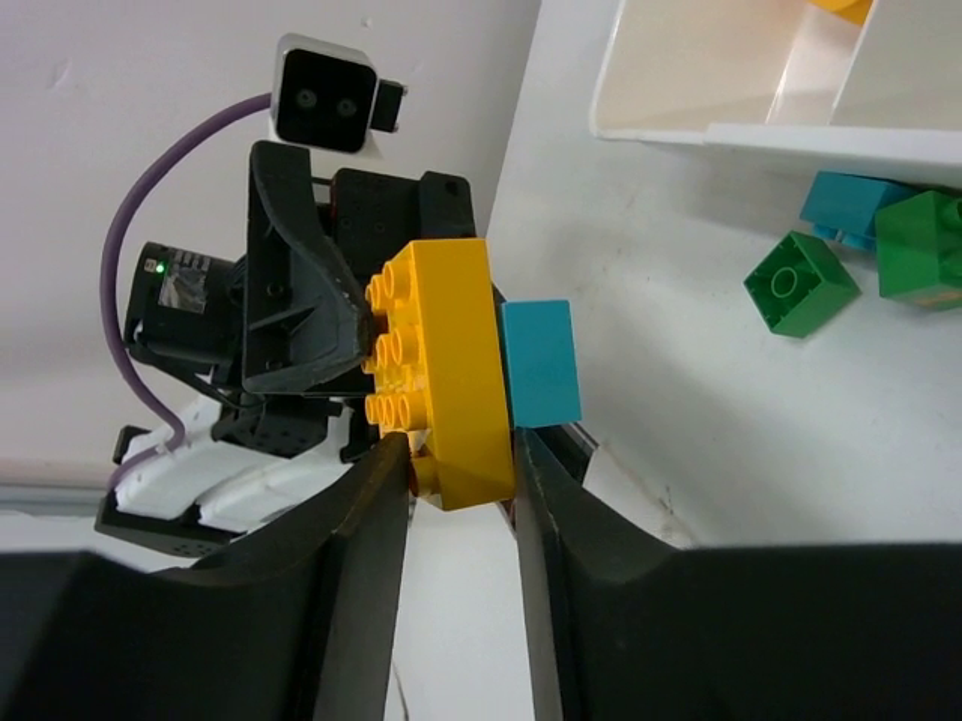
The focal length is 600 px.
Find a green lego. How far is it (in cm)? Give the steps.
Pixel: (800, 286)
Opposite edges: (770, 252), (825, 320)
Apparent span = √((825 − 770)² + (320 − 252)²) = 87 px
Physical span ≈ 3.6 cm
Depth = focal length × physical span / apparent span = 600 × 3.6 / 87 = 24.8 cm
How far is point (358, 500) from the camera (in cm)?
9.5
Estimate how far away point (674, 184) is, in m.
0.362
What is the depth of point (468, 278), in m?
0.139
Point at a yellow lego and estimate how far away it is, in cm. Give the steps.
Pixel: (436, 361)
Opposite edges: (417, 240), (447, 509)
Apparent span = √((447 − 417)² + (509 − 240)²) = 271 px
Physical span ≈ 6.2 cm
Depth = focal length × physical span / apparent span = 600 × 6.2 / 271 = 13.7 cm
